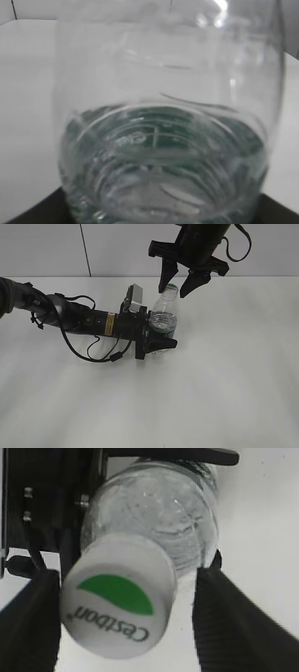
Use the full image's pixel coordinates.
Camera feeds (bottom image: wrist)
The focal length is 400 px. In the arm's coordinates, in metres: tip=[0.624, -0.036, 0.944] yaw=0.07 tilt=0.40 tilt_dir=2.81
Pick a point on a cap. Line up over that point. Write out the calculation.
Cap: pixel (116, 607)
Going straight down, the gripper lands at: (129, 598)
Error right in the image ≈ 0.005 m (as if seen from straight overhead; perspective puts the point's pixel left of the landing spot)
Error up in the image ≈ 0.009 m (as if seen from straight overhead; perspective puts the point's pixel below the landing spot)
Image right, in the arm's axes = (cos(yaw), sin(yaw)) = (cos(0.07), sin(0.07)) = (0.998, 0.070)
Image up, in the arm's axes = (-sin(yaw), cos(yaw)) = (-0.070, 0.998)
Move = error right × image right + error up × image up = 0.005 × (0.998, 0.070) + 0.009 × (-0.070, 0.998) = (0.004, 0.009) m
Target = tip + move = (0.624, -0.036) + (0.004, 0.009) = (0.628, -0.027) m
Length of the move = √(0.004² + 0.009²) = 0.010 m
Already lined up (within 0.02 m)? 0.010 < 0.02, so yes
